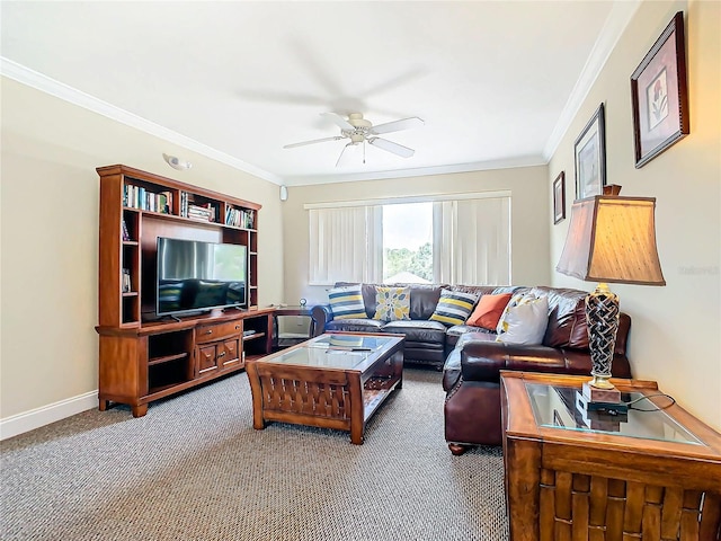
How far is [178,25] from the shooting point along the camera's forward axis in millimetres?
2070

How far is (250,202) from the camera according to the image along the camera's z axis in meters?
4.64

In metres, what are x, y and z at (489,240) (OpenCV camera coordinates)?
(1.67, -0.39, 4.84)

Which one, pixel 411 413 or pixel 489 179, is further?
pixel 489 179

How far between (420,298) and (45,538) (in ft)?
12.9

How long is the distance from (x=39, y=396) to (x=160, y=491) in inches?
60.6

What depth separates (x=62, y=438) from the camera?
2.42 metres

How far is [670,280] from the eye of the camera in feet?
5.03

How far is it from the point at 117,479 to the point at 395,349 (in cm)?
207

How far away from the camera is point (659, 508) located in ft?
3.45

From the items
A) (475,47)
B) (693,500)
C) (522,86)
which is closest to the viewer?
(693,500)

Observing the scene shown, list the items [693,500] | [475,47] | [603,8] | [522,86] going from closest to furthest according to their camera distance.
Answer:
1. [693,500]
2. [603,8]
3. [475,47]
4. [522,86]

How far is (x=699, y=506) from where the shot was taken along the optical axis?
1029 mm

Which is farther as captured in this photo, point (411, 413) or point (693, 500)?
point (411, 413)

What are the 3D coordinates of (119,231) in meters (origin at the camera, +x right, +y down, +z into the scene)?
(-1.82, -0.29, 2.83)

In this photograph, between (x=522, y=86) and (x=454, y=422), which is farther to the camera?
(x=522, y=86)

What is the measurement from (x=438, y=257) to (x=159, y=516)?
415 cm

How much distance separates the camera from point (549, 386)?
5.29ft

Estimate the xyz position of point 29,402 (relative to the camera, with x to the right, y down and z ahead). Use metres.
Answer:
(-2.28, 0.91, 2.58)

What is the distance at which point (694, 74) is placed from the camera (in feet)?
4.35

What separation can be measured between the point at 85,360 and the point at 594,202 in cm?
352

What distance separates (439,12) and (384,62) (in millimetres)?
532

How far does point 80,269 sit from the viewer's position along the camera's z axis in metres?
2.90
